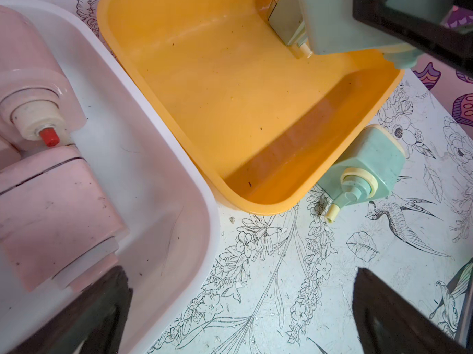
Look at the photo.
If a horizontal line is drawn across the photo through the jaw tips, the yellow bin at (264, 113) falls above it.
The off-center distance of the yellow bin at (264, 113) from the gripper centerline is 30 millimeters right.
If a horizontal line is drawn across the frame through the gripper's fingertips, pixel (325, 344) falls below it.
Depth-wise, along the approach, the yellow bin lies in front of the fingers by 225 millimeters.
